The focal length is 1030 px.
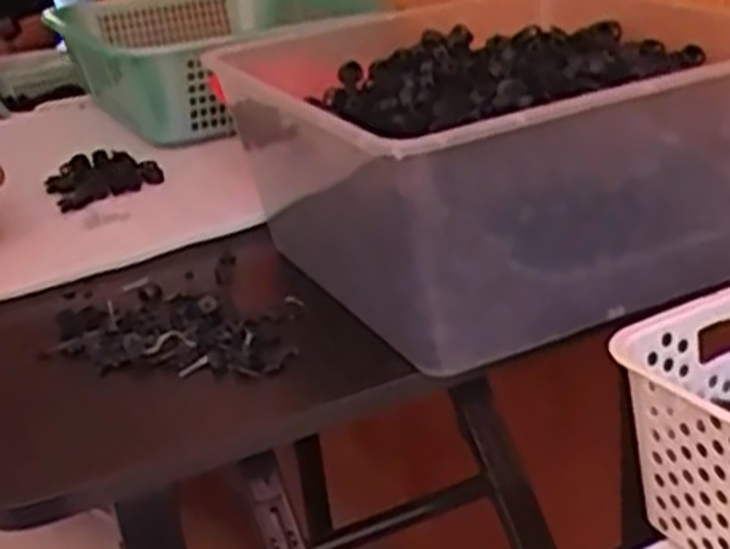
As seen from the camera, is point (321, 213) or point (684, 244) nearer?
point (684, 244)

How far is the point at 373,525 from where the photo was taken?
70.2 centimetres

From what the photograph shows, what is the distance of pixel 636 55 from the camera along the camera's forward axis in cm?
71.0

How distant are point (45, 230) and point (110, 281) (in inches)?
6.66

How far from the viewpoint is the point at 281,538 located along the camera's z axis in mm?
685

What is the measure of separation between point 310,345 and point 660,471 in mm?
214

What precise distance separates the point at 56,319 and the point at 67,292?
3.3 cm

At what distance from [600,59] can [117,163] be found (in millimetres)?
449

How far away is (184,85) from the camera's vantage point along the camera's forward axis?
3.081 ft

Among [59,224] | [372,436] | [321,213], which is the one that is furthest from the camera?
[372,436]

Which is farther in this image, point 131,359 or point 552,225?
point 131,359

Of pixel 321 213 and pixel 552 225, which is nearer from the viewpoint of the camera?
pixel 552 225

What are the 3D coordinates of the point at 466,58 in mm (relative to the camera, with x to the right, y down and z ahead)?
(75, -161, 781)

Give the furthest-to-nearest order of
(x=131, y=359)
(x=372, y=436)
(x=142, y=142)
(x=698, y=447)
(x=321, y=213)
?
(x=372, y=436), (x=142, y=142), (x=321, y=213), (x=131, y=359), (x=698, y=447)

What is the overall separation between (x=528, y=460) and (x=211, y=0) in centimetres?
70.7

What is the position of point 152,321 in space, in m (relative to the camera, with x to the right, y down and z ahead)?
(-0.133, 0.029, 0.645)

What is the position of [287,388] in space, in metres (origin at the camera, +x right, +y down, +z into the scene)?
(-0.044, 0.064, 0.580)

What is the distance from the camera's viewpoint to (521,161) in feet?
1.664

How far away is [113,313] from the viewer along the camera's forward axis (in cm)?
65.3

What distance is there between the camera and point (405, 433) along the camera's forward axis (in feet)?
4.760

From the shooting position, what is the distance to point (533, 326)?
1.890 feet

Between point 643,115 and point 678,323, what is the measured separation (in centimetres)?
12.0

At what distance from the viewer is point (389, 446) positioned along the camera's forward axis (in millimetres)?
1443
